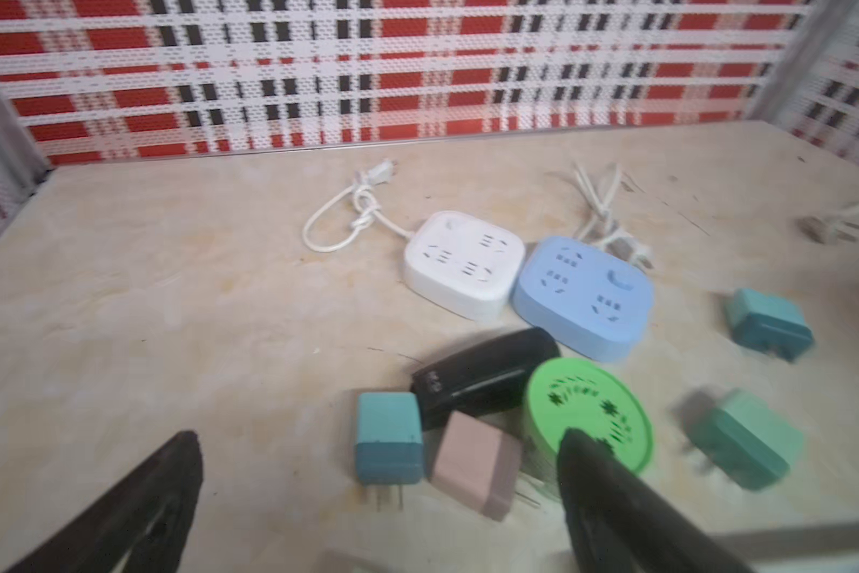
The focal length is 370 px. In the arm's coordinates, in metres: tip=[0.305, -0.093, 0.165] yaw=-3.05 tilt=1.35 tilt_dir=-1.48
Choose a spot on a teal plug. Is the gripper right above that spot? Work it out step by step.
Teal plug: pixel (389, 429)
Where the gripper would land: below the picture
Gap right in the picture ≈ 0.010 m
Gap up in the picture ≈ 0.066 m
Picture right, in the arm's axes = (cos(yaw), sin(yaw)) = (cos(-3.05), sin(-3.05)) = (-0.996, -0.091)
Picture up, in the arm's axes = (-sin(yaw), cos(yaw)) = (0.091, -0.996)
Move = gap right · picture right + gap up · picture up = 0.010 · (-0.996, -0.091) + 0.066 · (0.091, -0.996) = (-0.004, -0.067) m
Goal = tip + move = (0.305, -0.093) + (-0.004, -0.067) = (0.301, -0.160) m
Length of the move = √((-0.004)² + (-0.067)²) = 0.067 m
Lined up (within 0.02 m)? 0.067 ≥ 0.02, so no
